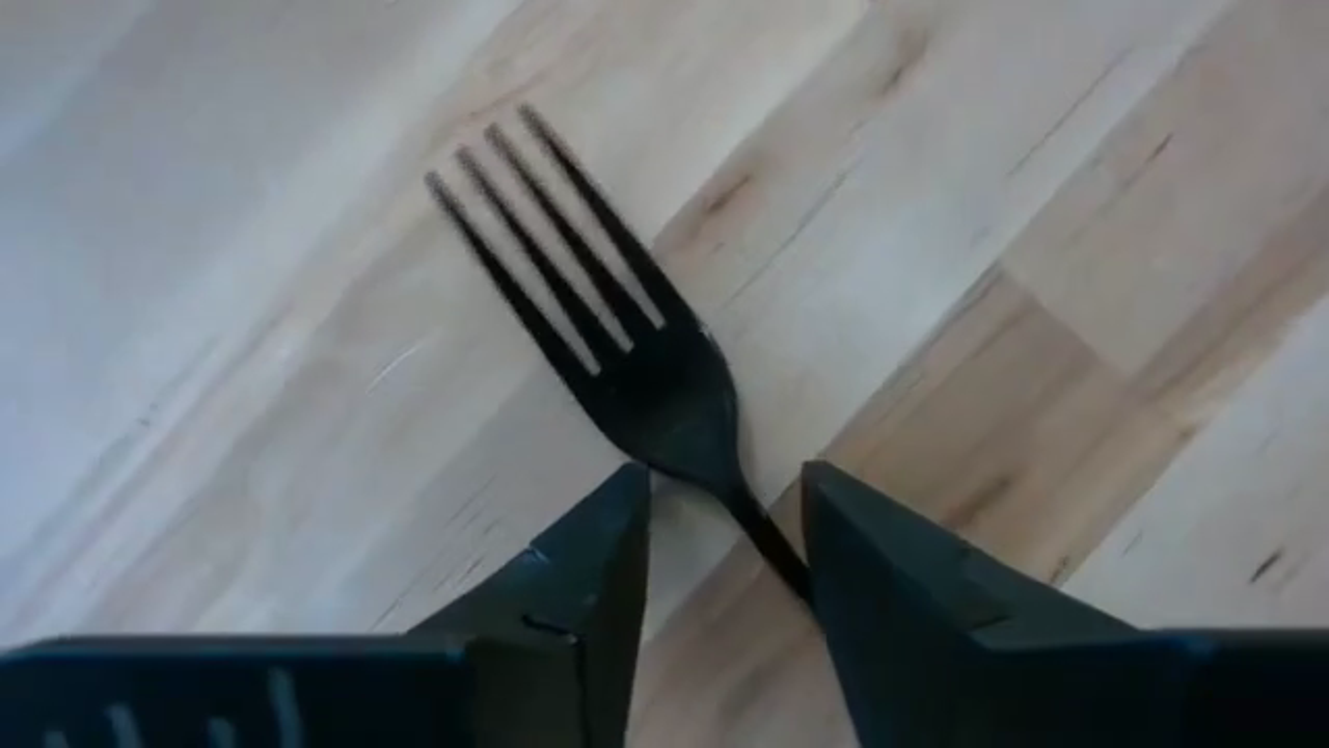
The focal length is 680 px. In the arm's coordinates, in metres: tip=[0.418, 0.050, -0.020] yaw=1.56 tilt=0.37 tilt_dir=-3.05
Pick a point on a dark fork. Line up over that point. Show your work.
Dark fork: at (657, 397)
Going straight down, the gripper lands at: (731, 497)
Error right in the image ≈ -0.011 m
Error up in the image ≈ 0.016 m
Image right, in the arm's axes = (cos(yaw), sin(yaw)) = (cos(1.56), sin(1.56)) = (0.011, 1.000)
Image up, in the arm's axes = (-sin(yaw), cos(yaw)) = (-1.000, 0.011)
Move = error right × image right + error up × image up = -0.011 × (0.011, 1.000) + 0.016 × (-1.000, 0.011) = (-0.016, -0.011) m
New position = tip + move = (0.418, 0.050) + (-0.016, -0.011) = (0.402, 0.039) m
Length of the move = √((-0.016)² + (-0.011)²) = 0.019 m
Lined up before the move (within 0.02 m)? 0.019 < 0.02, so yes
